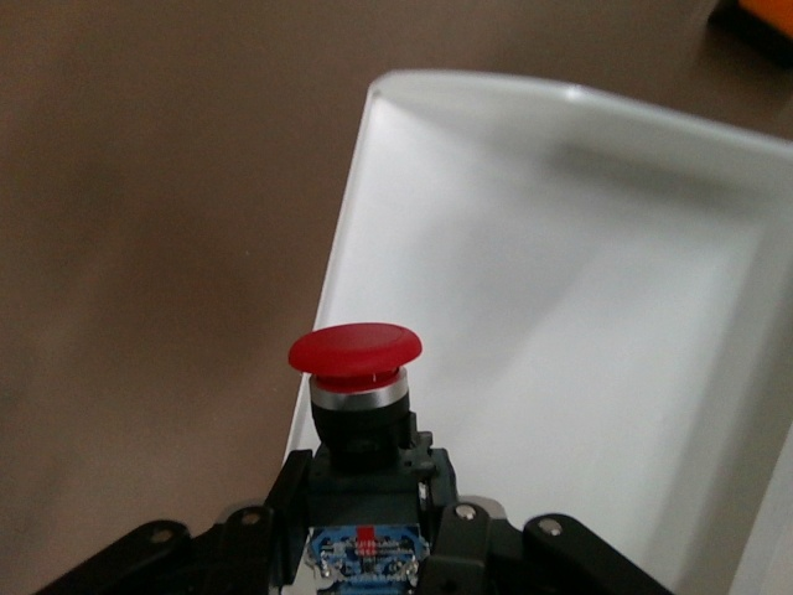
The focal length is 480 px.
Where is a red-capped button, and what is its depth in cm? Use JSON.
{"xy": [359, 356], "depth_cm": 13.2}
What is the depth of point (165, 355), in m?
0.405
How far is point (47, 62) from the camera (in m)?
0.363
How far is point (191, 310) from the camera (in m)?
0.399
